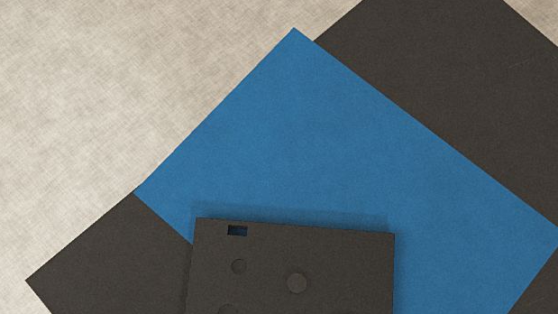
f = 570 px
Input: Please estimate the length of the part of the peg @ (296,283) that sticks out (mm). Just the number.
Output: 6
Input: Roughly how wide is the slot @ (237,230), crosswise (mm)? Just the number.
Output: 11
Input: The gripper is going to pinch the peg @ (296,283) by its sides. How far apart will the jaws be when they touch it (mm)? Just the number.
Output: 19
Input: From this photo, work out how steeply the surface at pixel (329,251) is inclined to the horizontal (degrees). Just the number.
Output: 0
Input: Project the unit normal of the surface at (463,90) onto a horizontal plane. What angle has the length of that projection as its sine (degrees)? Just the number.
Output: 0
